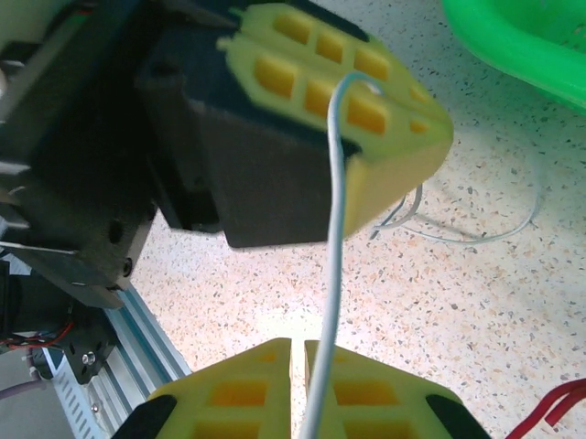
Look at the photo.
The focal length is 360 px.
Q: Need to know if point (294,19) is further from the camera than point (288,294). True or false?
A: False
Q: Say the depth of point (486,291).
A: 21.3 centimeters
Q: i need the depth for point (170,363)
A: 33.5 centimeters
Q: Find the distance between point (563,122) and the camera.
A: 20.8 centimeters
